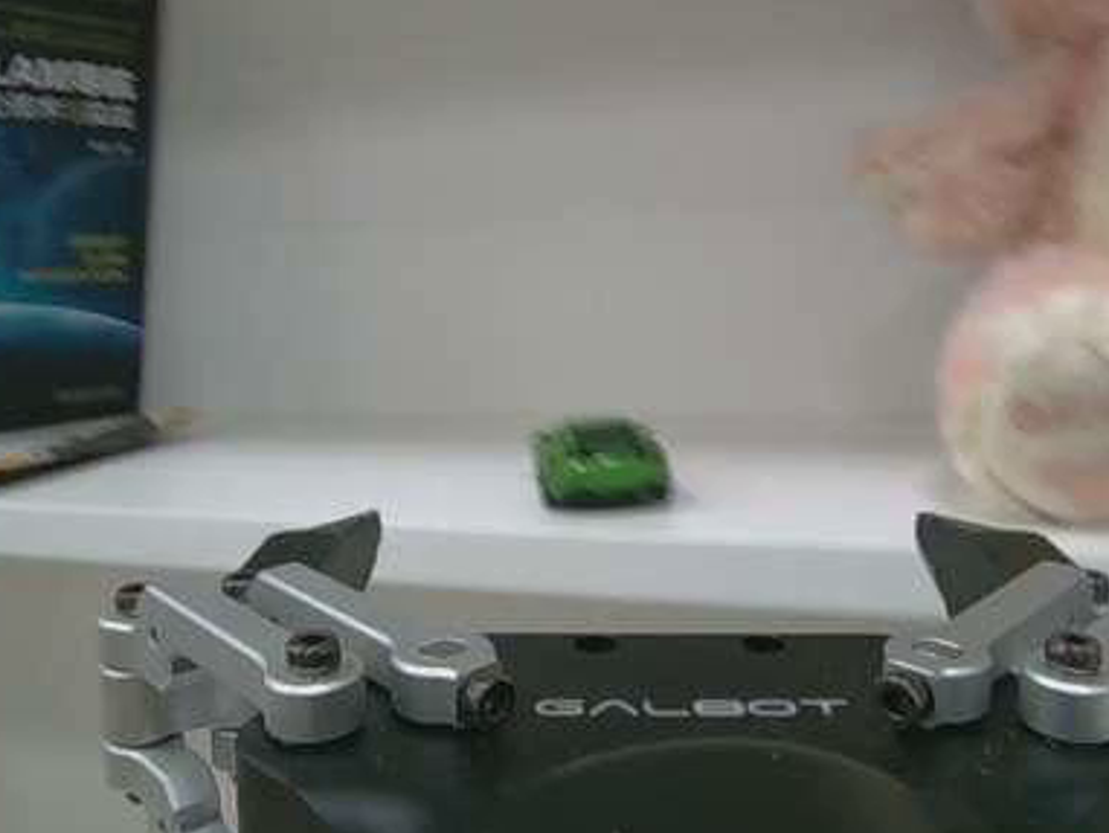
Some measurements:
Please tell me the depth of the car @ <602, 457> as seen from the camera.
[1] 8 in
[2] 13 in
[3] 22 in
[2] 13 in
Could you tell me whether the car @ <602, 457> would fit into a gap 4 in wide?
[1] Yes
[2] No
[1] Yes
